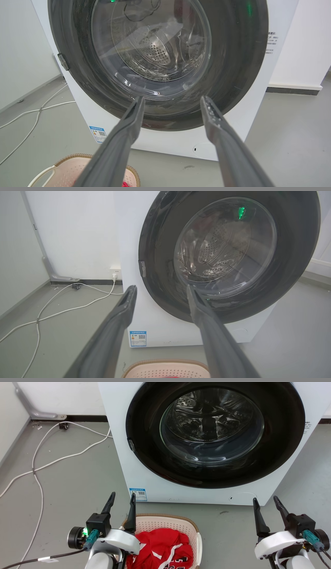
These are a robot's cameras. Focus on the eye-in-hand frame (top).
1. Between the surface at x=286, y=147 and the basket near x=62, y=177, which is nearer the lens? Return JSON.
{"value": "basket near x=62, y=177"}
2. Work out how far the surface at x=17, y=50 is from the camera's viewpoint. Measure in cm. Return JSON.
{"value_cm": 92.5}
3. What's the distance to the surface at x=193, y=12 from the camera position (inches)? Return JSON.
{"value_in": 12.0}
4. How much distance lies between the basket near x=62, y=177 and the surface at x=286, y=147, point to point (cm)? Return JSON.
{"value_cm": 91.6}
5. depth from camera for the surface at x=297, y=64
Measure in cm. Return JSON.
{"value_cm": 76.7}
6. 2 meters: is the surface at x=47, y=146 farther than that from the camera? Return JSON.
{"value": false}
